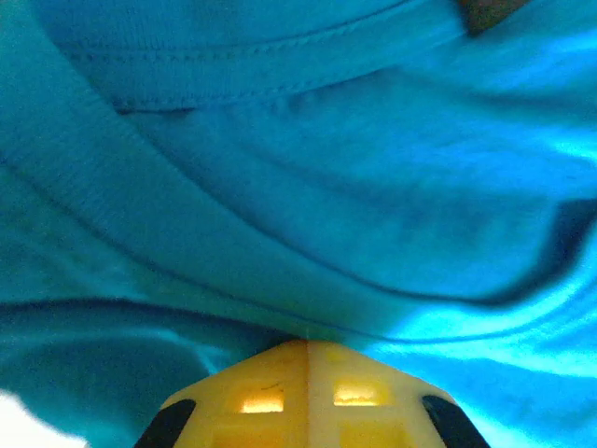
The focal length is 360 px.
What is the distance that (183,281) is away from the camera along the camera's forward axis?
0.262 feet

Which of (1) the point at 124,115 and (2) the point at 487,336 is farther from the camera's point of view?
(2) the point at 487,336

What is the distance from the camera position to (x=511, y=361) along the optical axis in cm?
10.9

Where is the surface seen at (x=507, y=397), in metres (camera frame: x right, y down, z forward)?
(0.066, 0.055, 0.114)

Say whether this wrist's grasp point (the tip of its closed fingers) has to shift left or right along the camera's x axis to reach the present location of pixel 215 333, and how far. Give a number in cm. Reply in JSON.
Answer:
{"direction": "left", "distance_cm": 2.3}

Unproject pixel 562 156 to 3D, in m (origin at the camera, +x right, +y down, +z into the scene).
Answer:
(0.067, -0.017, 0.092)

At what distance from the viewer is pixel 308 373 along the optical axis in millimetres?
72

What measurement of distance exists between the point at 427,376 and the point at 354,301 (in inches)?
1.43

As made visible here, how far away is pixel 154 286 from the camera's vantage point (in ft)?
0.258

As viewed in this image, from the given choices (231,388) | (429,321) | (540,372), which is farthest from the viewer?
(540,372)

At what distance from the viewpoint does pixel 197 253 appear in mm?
78

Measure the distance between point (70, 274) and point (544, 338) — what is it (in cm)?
12.3

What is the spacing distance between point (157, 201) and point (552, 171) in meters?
0.098

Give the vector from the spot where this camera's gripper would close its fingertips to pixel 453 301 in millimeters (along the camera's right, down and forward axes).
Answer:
(38, -14, 1)

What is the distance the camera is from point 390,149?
0.082m

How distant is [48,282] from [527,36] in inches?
4.48

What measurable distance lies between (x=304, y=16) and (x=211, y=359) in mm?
80

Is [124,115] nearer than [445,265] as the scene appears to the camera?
Yes

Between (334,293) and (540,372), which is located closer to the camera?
(334,293)

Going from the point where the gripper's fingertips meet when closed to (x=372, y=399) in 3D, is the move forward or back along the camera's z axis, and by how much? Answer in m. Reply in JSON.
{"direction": "back", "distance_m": 0.021}

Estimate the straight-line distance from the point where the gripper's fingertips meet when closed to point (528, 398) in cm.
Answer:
7.8

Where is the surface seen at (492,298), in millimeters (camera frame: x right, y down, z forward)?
(51, 20, 97)

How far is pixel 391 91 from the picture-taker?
3.08 inches

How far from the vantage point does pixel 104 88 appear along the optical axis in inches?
2.69

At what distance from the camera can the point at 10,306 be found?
0.077 metres

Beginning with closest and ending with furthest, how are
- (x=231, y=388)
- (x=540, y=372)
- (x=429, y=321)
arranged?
(x=231, y=388), (x=429, y=321), (x=540, y=372)

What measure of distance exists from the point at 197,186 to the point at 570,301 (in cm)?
10.4
